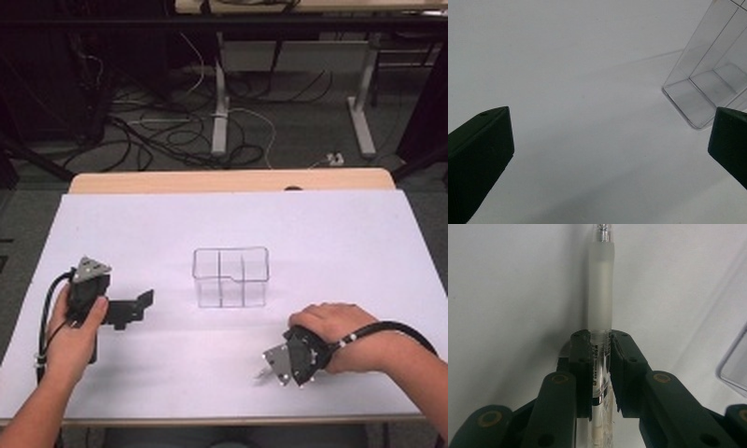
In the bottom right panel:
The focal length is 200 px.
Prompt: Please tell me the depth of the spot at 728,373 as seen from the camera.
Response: 6.6 inches or so.

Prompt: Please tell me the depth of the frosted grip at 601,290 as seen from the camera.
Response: 3.4 inches or so.

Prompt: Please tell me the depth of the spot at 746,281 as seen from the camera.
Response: 5.9 inches or so.

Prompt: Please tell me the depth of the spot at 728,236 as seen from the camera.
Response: 5.3 inches or so.

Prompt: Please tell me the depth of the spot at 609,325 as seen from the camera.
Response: 3.6 inches or so.

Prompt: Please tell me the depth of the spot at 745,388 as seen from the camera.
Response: 7.1 inches or so.

